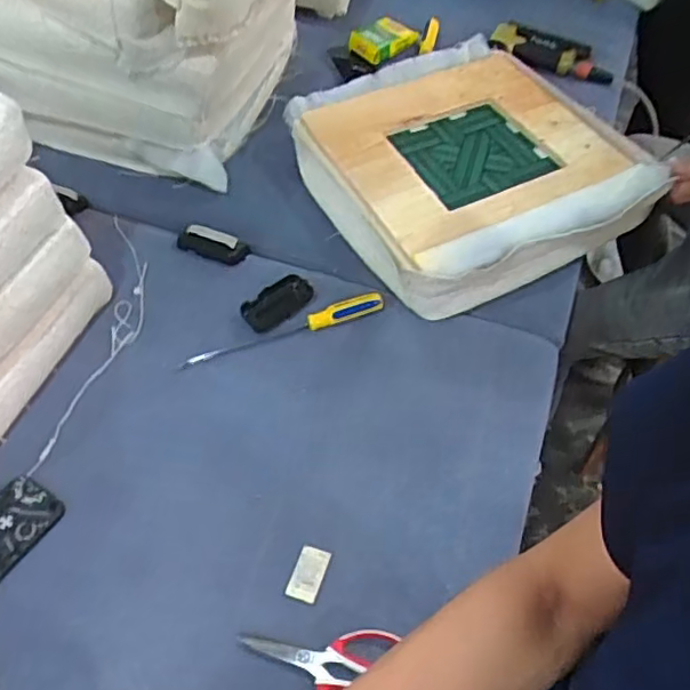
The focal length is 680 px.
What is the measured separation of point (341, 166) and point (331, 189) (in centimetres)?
3.8

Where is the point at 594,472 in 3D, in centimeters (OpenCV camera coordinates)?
(61.8, 31.5, 168.1)

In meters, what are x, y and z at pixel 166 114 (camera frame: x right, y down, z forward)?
(-0.284, -0.365, 1.102)

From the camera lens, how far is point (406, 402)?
3.165ft

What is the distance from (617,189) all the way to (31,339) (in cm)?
87.2

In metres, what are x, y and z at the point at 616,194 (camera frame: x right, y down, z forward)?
(0.412, -0.228, 1.045)

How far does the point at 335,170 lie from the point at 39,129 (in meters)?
0.53

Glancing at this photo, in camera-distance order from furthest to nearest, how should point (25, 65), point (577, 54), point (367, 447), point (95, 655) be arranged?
1. point (577, 54)
2. point (25, 65)
3. point (367, 447)
4. point (95, 655)

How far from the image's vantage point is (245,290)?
41.51 inches

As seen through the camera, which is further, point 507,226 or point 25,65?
point 25,65

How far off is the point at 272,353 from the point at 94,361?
0.25 m

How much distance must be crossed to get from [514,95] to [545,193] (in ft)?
0.91

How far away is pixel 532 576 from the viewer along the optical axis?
44.7cm

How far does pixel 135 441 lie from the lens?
0.89 metres

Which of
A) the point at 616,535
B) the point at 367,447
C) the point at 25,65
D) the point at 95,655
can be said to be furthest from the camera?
the point at 25,65

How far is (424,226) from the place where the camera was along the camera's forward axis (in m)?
1.02

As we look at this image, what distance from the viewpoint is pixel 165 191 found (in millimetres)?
1194

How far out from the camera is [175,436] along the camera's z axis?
902 millimetres

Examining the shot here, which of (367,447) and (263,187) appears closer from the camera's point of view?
(367,447)

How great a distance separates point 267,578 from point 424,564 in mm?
183

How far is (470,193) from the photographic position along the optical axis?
3.623 ft

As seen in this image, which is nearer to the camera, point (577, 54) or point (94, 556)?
point (94, 556)

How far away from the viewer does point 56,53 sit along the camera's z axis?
107.7 cm
